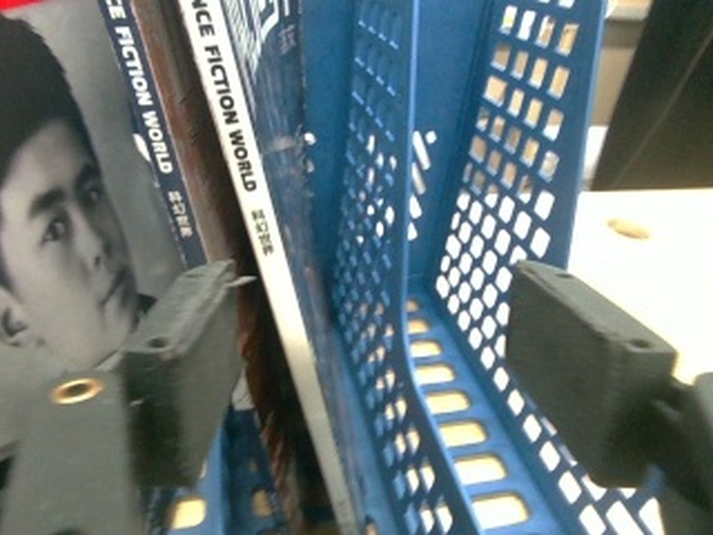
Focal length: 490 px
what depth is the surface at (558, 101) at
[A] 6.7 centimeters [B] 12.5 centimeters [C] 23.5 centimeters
C
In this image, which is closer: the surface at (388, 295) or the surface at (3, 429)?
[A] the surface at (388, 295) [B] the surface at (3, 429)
B
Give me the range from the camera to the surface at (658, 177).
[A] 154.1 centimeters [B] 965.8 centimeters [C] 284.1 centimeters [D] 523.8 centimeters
A
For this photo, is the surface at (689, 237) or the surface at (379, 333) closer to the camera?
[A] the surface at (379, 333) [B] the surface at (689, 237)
A
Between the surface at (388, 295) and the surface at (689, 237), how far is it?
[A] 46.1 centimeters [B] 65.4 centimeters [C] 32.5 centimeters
A
